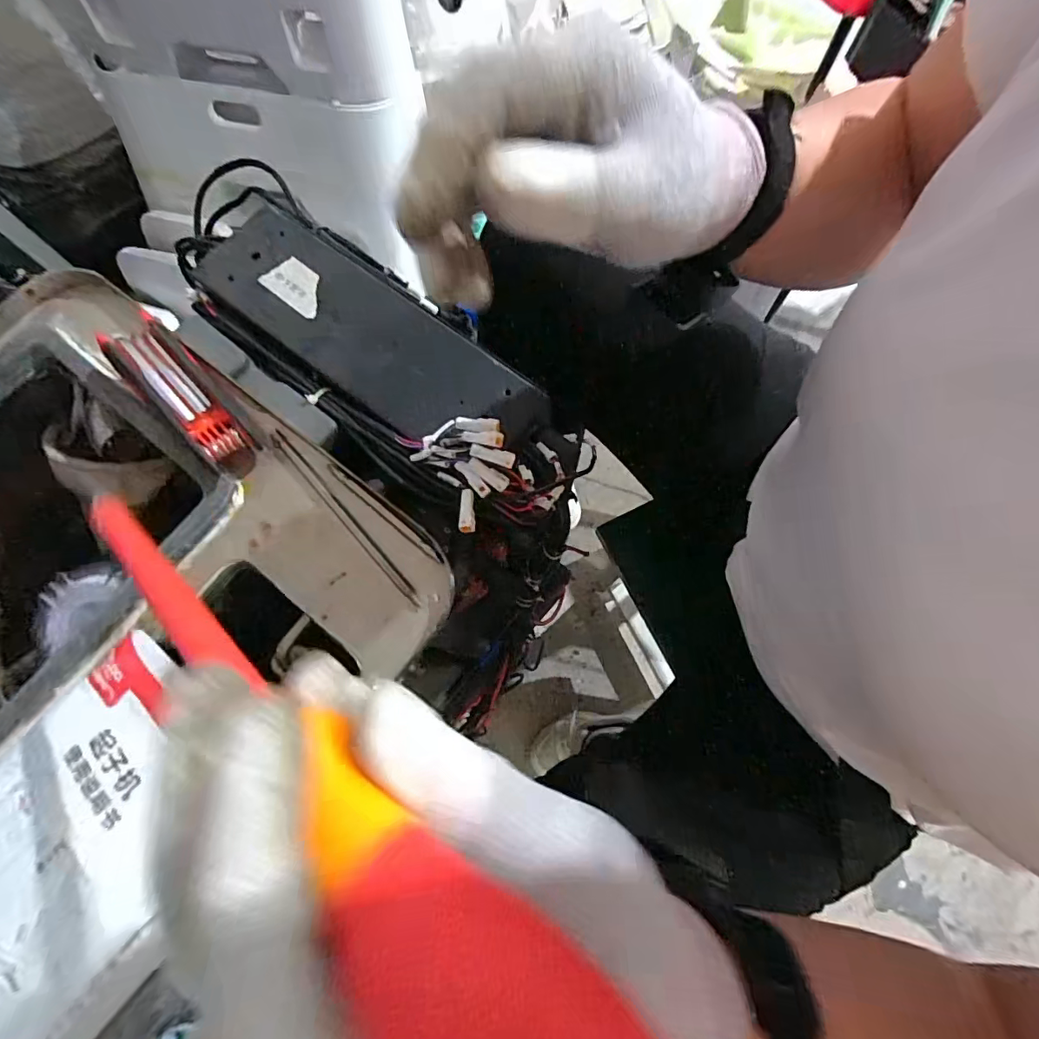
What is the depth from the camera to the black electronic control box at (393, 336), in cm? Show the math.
Edges: (229, 238), (519, 441)
True size parallel to the image plane ≈ 25.4 cm
Size in the image = √((519 - 229)² + (441 - 238)²) = 354 px
Focal length ≈ 510 px
Distance = focal length · true size / size in the image = 510 · 25.4 / 354 = 36.6 cm
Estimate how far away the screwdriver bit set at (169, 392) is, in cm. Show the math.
Edges: (118, 335), (250, 468)
True size parallel to the image plane ≈ 11.6 cm
Size in the image = √((250 - 118)² + (468 - 335)²) = 187 px
Distance = focal length · true size / size in the image = 510 · 11.6 / 187 = 31.6 cm
